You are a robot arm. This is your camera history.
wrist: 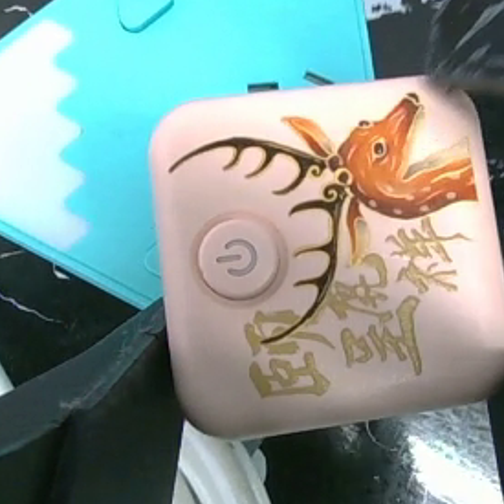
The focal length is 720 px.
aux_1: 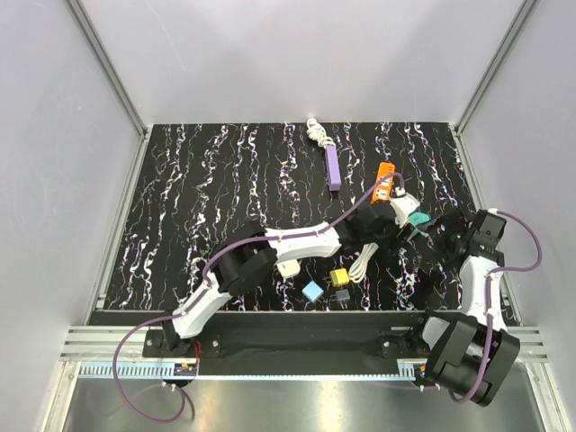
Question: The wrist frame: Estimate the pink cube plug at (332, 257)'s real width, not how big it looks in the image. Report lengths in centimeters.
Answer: It's about 5.6 cm across.

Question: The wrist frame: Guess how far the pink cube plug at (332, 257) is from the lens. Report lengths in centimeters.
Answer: About 11.6 cm from the camera.

